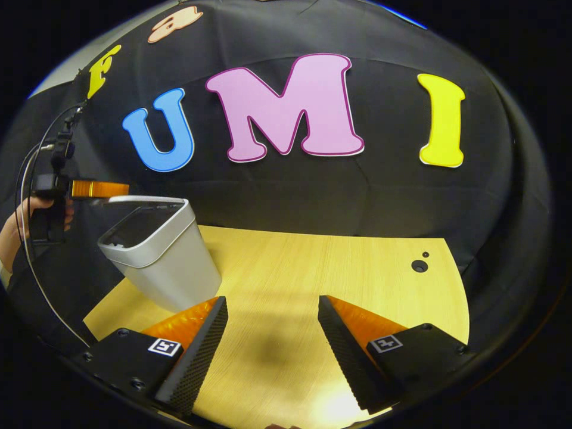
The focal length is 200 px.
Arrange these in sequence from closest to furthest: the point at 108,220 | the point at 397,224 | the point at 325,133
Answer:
the point at 325,133 < the point at 397,224 < the point at 108,220

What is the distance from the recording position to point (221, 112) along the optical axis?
0.417 m

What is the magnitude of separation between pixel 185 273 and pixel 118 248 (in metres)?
0.159

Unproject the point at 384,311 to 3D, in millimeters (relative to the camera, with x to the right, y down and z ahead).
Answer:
(246, 258, 357)

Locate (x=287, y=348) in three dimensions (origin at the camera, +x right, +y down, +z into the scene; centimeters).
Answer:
(1.4, 32.2, 31.3)

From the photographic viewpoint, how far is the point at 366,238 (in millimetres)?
602

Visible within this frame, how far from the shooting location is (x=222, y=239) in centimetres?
68.7

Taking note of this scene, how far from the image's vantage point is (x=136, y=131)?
0.481 meters

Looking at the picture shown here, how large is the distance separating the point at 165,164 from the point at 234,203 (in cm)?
30.5

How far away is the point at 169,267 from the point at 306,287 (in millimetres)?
339

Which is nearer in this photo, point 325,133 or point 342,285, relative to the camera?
point 325,133

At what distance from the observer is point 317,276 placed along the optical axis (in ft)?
1.631

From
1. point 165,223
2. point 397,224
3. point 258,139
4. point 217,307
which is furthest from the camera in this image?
point 397,224

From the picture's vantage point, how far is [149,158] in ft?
1.830

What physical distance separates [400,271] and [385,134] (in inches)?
16.10

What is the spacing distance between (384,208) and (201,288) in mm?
550

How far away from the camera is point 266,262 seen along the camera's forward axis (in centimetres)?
56.5

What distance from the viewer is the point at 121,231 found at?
0.323 metres

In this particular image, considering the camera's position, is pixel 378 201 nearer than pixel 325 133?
No

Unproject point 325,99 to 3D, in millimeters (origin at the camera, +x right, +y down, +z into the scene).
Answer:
(97, -288, 348)

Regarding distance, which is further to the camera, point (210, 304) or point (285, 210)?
point (285, 210)

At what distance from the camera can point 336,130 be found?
1.283ft

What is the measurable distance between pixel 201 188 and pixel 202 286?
37.8cm
